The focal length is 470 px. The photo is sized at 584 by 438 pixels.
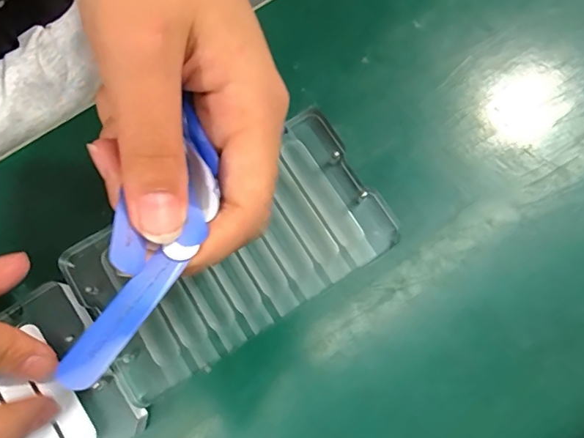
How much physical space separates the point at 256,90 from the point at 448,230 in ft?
0.36

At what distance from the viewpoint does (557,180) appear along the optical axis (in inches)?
8.20

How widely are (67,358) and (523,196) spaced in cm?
18.7

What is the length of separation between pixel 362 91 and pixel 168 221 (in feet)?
0.41

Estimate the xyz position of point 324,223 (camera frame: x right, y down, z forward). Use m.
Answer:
(0.013, 0.002, 0.190)

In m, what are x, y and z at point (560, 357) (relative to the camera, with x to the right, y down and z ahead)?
(0.107, 0.055, 0.191)

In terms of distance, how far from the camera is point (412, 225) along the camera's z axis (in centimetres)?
20.2

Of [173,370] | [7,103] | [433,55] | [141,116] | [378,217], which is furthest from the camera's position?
[7,103]

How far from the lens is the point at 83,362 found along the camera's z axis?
110 mm

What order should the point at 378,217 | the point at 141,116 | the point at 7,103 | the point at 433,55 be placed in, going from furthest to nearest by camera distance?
the point at 7,103
the point at 433,55
the point at 378,217
the point at 141,116

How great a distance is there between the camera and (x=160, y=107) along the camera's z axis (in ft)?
0.42

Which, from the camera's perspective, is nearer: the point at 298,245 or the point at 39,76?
the point at 298,245

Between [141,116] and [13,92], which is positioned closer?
[141,116]

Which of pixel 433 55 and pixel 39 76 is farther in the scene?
pixel 39 76

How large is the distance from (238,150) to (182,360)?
8.7 centimetres

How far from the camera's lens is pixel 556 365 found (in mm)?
190

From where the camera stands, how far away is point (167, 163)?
0.430 ft

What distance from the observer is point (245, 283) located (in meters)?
0.18

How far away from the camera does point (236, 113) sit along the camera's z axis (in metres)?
0.14

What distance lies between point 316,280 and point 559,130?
129 millimetres

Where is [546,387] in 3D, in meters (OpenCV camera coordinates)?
(0.100, 0.066, 0.188)

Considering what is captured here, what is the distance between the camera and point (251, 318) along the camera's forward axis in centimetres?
17.9
